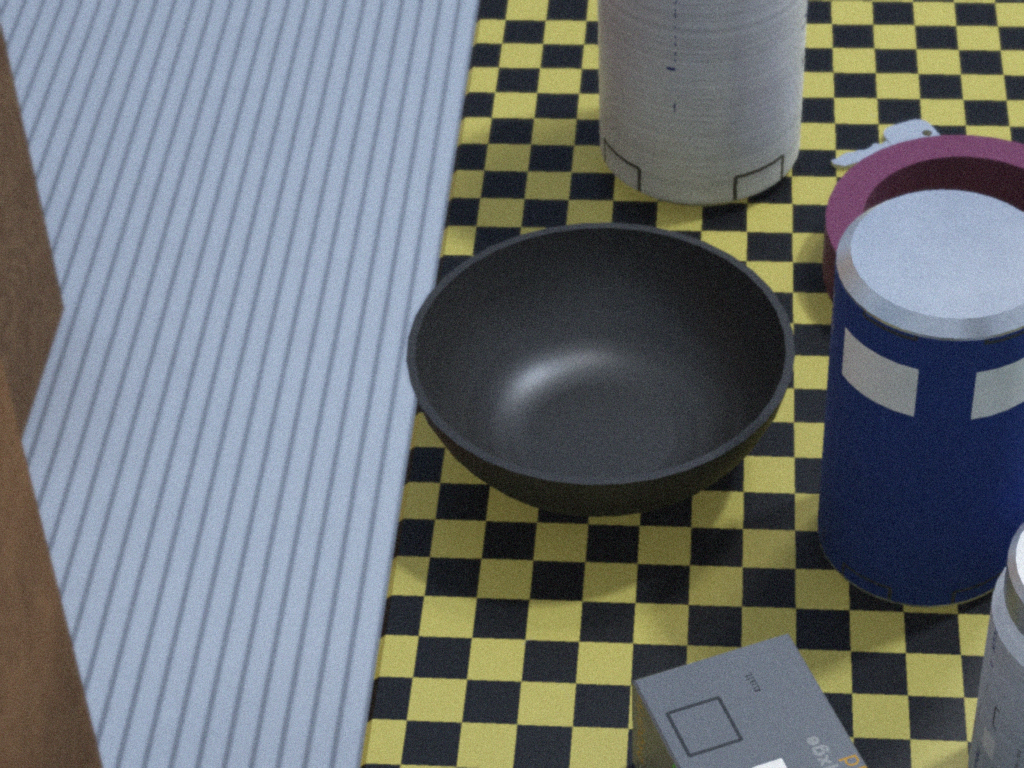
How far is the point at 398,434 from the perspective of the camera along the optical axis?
2144mm

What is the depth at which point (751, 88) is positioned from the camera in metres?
0.869

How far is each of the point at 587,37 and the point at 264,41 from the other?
5.398ft

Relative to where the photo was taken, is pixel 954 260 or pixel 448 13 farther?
pixel 448 13

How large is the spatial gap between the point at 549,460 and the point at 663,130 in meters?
0.146

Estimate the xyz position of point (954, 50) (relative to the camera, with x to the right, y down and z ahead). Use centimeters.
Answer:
(18.0, -13.6, 97.7)

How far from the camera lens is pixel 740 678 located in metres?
0.692

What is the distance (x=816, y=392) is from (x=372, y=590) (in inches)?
47.58

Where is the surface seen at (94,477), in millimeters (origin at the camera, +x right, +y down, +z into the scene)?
(-368, 82, 2120)

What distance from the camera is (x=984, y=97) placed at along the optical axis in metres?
0.953

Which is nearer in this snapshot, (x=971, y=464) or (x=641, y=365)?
(x=971, y=464)

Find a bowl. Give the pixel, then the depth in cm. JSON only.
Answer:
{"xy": [600, 366], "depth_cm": 84.0}

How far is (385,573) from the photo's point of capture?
2.023m

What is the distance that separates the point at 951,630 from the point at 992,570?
0.075 ft

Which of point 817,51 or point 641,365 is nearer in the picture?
point 641,365

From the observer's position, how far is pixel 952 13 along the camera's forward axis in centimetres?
99.6

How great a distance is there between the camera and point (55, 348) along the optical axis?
224.6 cm

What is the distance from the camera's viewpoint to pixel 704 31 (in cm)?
84.8
